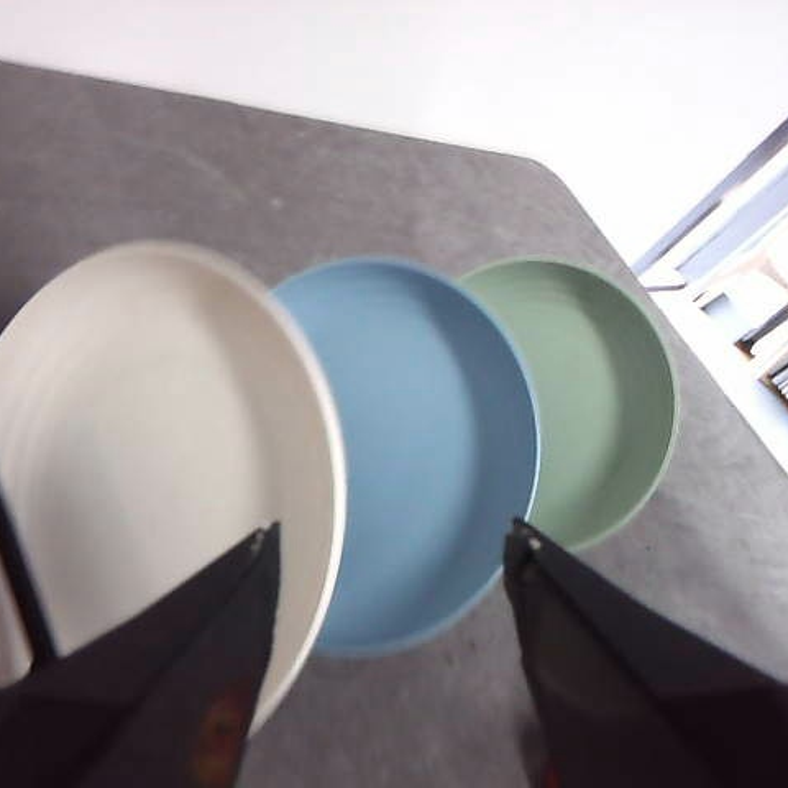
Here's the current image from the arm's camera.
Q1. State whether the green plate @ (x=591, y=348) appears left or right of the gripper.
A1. Right.

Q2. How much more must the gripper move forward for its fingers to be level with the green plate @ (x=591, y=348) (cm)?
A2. About 36.7 cm.

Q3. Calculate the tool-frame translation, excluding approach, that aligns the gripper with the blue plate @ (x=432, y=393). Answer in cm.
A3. Right by 2.0 cm, down by 6.6 cm.

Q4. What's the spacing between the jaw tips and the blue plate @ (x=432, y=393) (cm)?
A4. About 26.5 cm.

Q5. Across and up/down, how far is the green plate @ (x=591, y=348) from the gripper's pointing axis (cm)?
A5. Right by 13.3 cm, down by 7.5 cm.

